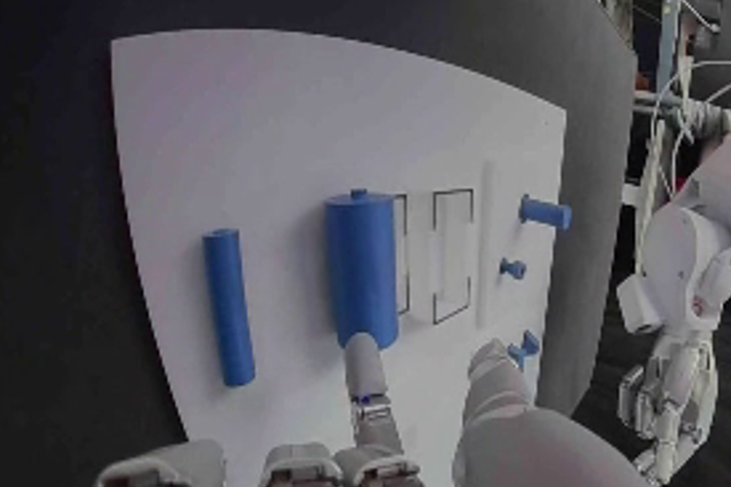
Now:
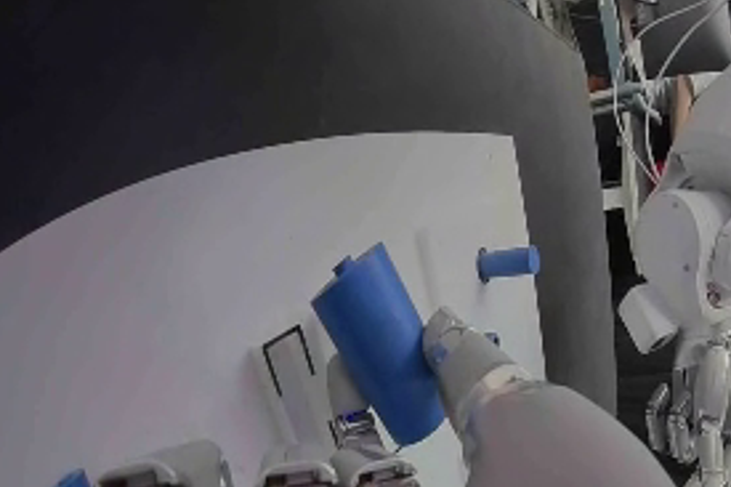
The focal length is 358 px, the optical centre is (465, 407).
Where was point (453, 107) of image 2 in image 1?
[529, 72]
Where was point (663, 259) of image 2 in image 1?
[663, 261]
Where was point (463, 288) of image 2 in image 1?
[506, 222]
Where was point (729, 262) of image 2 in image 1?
[716, 284]
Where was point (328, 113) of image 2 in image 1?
[447, 43]
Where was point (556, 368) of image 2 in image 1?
[553, 320]
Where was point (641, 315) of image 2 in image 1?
[635, 300]
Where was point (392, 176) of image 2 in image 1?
[478, 111]
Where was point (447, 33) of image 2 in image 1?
[539, 8]
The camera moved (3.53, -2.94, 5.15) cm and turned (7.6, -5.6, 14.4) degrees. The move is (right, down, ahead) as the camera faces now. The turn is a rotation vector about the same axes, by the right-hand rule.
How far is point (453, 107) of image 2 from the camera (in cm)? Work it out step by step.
Same point in image 1: (529, 72)
Lens distortion: too large to triangulate
Depth by eye ≈ 23.1 cm
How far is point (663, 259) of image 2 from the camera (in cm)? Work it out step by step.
Same point in image 1: (663, 261)
Lens distortion: too large to triangulate
Depth by eye ≈ 28.0 cm
